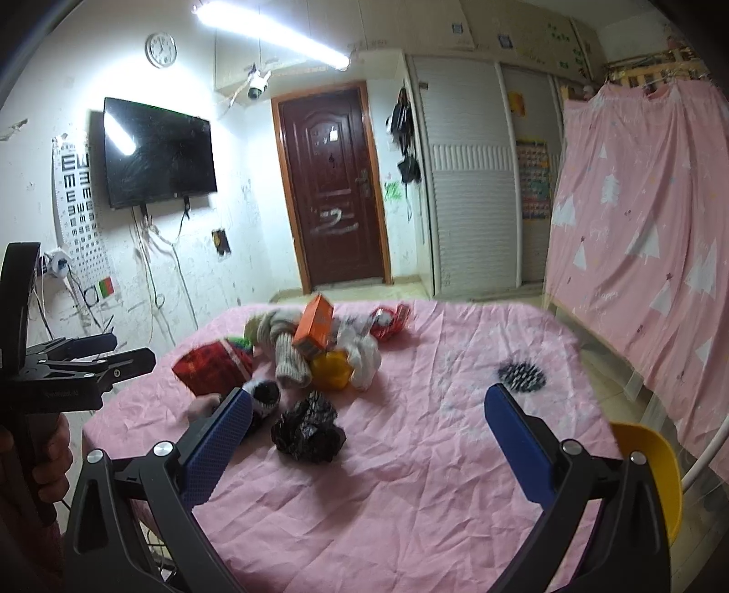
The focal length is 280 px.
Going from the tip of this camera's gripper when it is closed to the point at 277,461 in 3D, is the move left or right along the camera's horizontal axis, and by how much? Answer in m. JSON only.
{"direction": "left", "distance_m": 0.070}

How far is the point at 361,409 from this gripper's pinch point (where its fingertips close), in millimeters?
122

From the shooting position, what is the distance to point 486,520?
0.412ft

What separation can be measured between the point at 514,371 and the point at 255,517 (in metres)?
0.26

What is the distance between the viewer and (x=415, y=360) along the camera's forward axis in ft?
0.98

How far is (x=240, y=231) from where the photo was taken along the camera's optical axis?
6.840ft

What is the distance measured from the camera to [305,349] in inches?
10.33

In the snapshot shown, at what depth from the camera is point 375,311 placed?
14.19 inches

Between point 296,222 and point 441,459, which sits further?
point 296,222

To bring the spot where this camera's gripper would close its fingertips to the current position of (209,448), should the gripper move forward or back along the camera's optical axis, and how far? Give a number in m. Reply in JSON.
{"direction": "back", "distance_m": 0.057}

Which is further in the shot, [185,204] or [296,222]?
[296,222]

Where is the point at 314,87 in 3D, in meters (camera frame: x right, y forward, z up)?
(-0.478, 1.934, 2.063)

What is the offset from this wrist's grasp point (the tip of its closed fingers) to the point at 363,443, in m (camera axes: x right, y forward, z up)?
(-0.003, 0.073, -0.066)

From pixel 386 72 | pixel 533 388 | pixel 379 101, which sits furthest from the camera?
pixel 379 101

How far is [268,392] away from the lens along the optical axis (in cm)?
23.5

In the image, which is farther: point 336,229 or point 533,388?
point 336,229

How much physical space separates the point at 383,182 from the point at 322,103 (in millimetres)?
1005

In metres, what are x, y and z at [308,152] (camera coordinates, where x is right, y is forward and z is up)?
(-0.539, 2.290, 1.492)

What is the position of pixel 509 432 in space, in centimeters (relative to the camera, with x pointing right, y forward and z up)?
(5.2, 8.5, -4.4)

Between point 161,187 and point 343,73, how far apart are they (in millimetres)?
1774

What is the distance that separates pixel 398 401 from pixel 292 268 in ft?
8.72

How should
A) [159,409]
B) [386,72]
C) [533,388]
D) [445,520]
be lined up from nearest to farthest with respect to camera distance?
1. [445,520]
2. [533,388]
3. [159,409]
4. [386,72]

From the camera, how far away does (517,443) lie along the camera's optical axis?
0.08 metres

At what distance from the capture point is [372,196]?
2462mm

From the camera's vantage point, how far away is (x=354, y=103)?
2076 mm

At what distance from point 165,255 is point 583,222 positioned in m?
2.23

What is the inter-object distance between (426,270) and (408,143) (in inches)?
41.21
